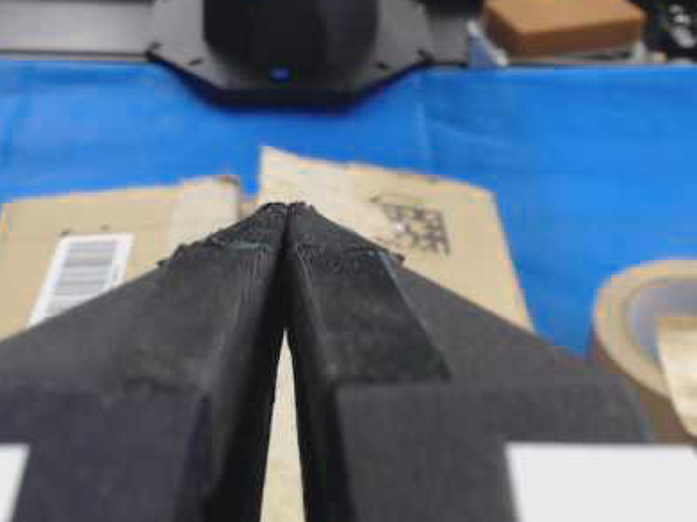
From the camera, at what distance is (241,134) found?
68.7cm

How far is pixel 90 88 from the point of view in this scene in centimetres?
72.6

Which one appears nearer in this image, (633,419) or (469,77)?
(633,419)

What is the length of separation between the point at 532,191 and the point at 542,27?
18.5 cm

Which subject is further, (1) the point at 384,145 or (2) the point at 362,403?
(1) the point at 384,145

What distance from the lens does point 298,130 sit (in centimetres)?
69.5

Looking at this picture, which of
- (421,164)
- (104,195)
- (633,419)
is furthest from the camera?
(421,164)

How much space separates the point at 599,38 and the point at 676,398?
40.6 cm

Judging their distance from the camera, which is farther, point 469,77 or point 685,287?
point 469,77

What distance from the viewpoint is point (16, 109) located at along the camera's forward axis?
699mm

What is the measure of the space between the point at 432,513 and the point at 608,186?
2.022 ft

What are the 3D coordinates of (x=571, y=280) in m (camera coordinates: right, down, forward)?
(0.112, 0.010, 0.582)

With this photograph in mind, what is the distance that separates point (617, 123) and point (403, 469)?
0.679m

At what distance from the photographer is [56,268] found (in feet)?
1.334

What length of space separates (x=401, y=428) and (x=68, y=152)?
0.617m

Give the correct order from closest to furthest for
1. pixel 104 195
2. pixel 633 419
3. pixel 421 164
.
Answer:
pixel 633 419, pixel 104 195, pixel 421 164

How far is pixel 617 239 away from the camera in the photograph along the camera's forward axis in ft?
2.018

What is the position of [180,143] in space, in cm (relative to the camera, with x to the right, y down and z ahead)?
(-10.0, -7.0, 67.5)

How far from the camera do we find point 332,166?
460 mm

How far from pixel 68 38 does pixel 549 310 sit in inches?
16.59

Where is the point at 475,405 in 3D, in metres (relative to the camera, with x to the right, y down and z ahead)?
(0.008, 0.009, 0.073)

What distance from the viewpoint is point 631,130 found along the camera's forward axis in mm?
713

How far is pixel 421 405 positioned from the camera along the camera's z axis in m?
0.072
